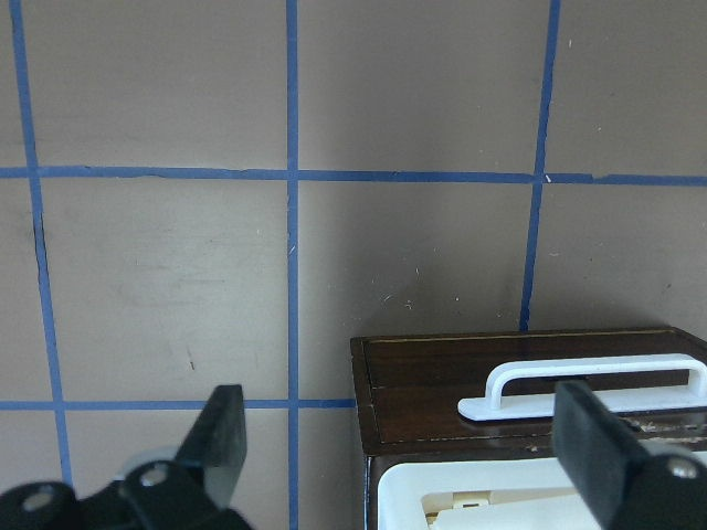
The distance between the lens and the surface at (266, 183) is 49.3 centimetres.
The range from the camera to the surface at (180, 442) is 54.3 centimetres.
Seen from the camera, the surface at (18, 31) lies at a depth of 45.2 centimetres.
